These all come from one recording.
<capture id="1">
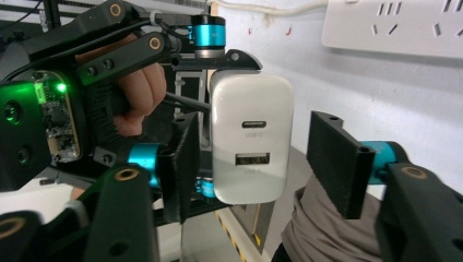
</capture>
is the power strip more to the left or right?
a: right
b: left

a

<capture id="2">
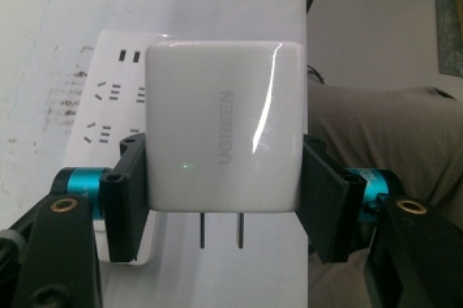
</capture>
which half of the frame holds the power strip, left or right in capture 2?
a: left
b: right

a

